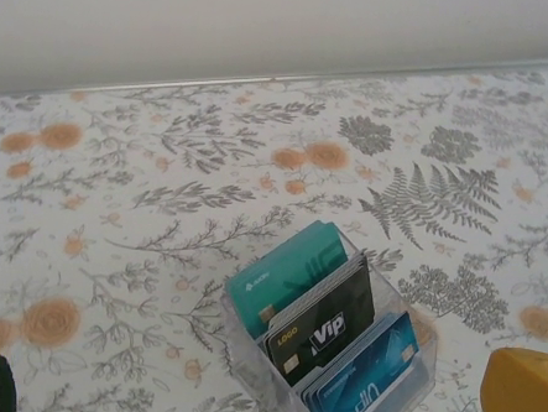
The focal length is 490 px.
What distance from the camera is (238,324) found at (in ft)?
0.965

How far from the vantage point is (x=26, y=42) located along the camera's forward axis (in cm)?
51.7

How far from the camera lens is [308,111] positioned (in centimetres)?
53.7

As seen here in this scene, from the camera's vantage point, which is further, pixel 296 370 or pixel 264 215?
pixel 264 215

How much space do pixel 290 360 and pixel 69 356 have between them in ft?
0.495

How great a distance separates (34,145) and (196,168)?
0.159 metres

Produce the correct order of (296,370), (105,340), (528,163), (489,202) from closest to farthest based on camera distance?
(296,370) → (105,340) → (489,202) → (528,163)

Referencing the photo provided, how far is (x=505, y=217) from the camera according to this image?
0.467 m

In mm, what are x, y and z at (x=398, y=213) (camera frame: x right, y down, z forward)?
(113, 7, 451)

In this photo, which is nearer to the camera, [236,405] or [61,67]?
[236,405]

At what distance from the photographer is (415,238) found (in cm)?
43.4

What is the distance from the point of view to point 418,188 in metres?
0.478

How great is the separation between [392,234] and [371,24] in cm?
31.1

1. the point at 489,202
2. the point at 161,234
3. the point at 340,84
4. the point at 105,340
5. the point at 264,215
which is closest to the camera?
the point at 105,340

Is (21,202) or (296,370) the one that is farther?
(21,202)

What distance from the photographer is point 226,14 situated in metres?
0.554

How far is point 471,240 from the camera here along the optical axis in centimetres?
44.1

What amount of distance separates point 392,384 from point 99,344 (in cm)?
19.5

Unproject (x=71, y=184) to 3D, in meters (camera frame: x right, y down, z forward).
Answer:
(-0.182, -0.019, 0.422)

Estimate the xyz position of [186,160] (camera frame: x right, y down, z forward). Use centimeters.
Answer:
(-8.4, -4.4, 46.2)

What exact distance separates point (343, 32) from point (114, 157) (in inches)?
13.19

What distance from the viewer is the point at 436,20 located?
635 millimetres

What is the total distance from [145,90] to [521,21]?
0.511 meters
